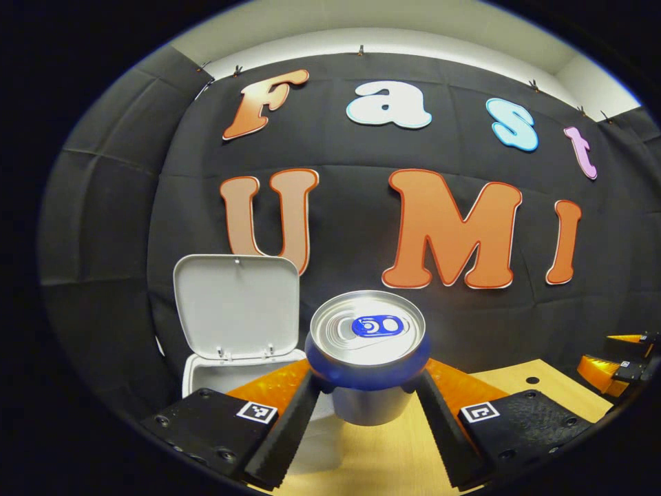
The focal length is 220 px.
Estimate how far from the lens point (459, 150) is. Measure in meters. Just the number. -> 0.462
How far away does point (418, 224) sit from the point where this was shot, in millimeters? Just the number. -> 491
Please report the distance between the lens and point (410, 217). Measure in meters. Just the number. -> 0.493
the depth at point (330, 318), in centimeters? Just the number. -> 10.1
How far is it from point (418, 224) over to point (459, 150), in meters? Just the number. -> 0.272
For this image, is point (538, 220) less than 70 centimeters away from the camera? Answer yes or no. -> Yes.
